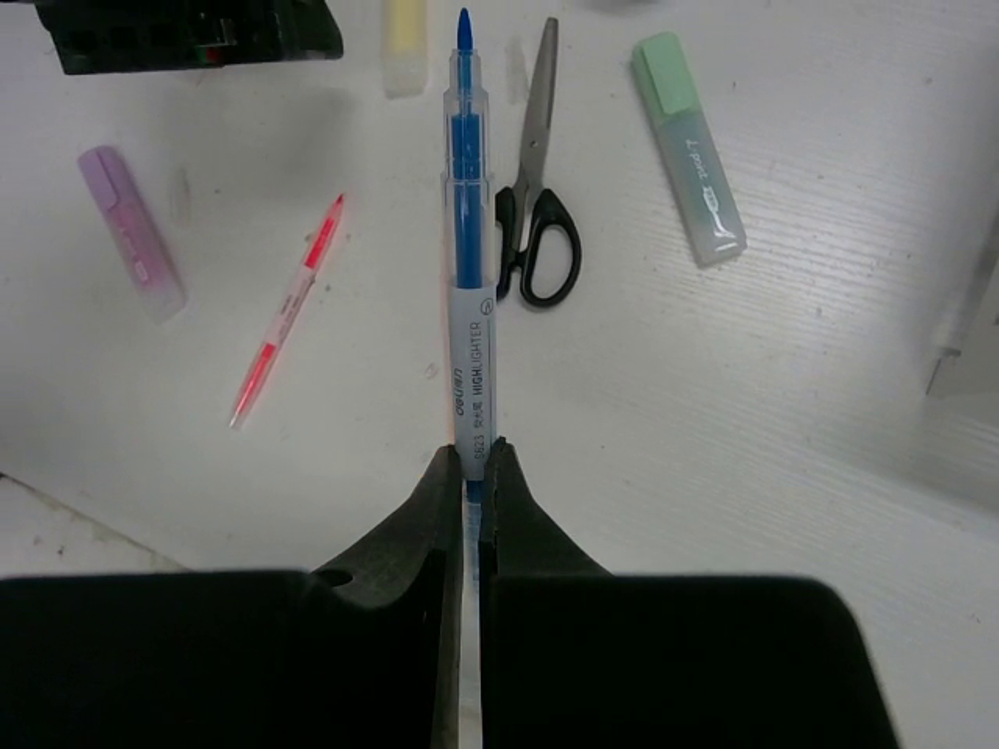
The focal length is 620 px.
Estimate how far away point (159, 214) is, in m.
0.38
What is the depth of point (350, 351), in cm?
34.3
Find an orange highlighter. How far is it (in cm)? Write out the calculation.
Position in the image: (303, 281)
Edge pixels: (232, 426), (344, 197)
Span in pixels = √((344 − 232)² + (426 − 197)²) = 255 px
Real span ≈ 14.7 cm
Depth = focal length × real span ÷ span in pixels = 620 × 14.7 ÷ 255 = 35.7 cm
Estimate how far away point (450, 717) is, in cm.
7.8
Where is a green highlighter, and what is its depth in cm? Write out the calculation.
Position in the image: (709, 211)
Edge pixels: (651, 37), (725, 259)
Span in pixels = √((725 − 651)² + (259 − 37)²) = 234 px
Real span ≈ 11.6 cm
Depth = focal length × real span ÷ span in pixels = 620 × 11.6 ÷ 234 = 30.7 cm
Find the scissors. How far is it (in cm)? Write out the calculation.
Position in the image: (528, 195)
Edge pixels: (539, 49), (539, 308)
Span in pixels = 308 − 49 = 259 px
Real span ≈ 14.2 cm
Depth = focal length × real span ÷ span in pixels = 620 × 14.2 ÷ 259 = 34.0 cm
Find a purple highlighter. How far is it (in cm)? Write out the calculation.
Position in the image: (105, 172)
Edge pixels: (115, 241), (152, 224)
Span in pixels = √((152 − 115)² + (241 − 224)²) = 41 px
Real span ≈ 2.4 cm
Depth = focal length × real span ÷ span in pixels = 620 × 2.4 ÷ 41 = 36.3 cm
